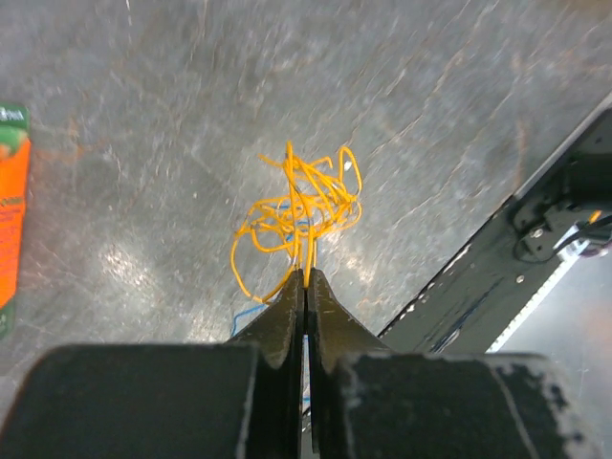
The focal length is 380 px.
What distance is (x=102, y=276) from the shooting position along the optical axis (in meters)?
0.287

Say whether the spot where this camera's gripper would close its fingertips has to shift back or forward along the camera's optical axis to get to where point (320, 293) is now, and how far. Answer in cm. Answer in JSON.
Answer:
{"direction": "back", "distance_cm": 3.1}

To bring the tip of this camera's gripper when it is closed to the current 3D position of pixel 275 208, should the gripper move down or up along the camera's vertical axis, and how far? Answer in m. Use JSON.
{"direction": "up", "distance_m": 0.038}

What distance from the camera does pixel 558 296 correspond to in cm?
45.0

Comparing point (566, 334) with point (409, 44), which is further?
point (566, 334)

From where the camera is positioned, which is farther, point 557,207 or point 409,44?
point 557,207

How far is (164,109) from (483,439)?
30.8cm

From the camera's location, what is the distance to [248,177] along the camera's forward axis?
0.314 meters

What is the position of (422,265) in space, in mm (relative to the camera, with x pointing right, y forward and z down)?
(112, 382, 36)

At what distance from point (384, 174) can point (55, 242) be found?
0.278 metres

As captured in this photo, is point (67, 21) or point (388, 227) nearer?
point (67, 21)

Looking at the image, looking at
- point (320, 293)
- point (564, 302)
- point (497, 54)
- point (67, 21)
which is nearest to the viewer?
point (320, 293)

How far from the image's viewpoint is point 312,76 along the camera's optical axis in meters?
0.322

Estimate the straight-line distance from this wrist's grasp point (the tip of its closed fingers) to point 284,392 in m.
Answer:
0.101

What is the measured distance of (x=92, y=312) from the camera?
28.7 centimetres

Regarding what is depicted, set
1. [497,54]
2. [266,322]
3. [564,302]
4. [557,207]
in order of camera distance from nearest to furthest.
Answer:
[266,322] → [497,54] → [557,207] → [564,302]

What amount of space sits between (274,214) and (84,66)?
17.7cm

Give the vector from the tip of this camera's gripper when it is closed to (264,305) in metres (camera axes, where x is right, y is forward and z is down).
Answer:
(-0.040, 0.183, 0.047)

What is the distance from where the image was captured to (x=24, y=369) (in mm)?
277

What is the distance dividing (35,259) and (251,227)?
0.160m

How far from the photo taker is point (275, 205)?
32.3 cm

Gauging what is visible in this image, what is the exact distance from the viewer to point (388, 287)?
372mm

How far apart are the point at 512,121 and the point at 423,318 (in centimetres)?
23.1

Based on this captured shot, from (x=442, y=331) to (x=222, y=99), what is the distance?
0.316m

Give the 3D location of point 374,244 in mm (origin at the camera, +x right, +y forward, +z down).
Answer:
(60, 361, 13)

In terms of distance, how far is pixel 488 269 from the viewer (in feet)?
1.338

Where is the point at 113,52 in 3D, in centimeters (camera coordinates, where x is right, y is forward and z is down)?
(-14.5, 27.1, -13.0)
